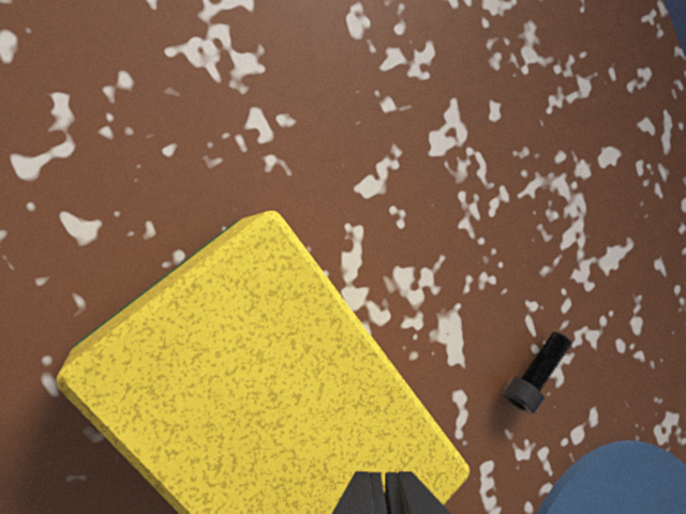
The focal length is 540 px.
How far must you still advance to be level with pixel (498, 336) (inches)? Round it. 3 inches.
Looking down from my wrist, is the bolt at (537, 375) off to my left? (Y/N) N.
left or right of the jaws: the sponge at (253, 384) Left.
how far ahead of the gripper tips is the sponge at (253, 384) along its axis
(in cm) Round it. 2 centimeters.
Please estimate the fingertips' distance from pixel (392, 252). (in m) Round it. 0.08 meters.
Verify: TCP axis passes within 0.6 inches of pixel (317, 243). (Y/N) N.
